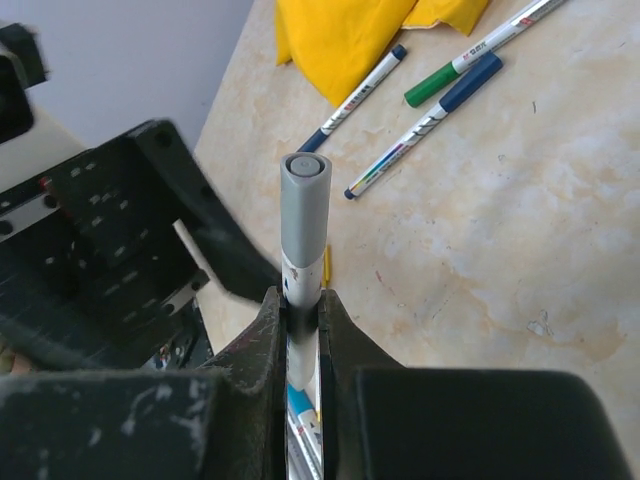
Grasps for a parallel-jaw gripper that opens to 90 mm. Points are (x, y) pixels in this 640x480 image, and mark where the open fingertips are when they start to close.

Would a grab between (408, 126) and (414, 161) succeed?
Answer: Yes

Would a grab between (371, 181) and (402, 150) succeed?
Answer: No

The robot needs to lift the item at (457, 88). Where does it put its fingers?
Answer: [[409, 125], [422, 154]]

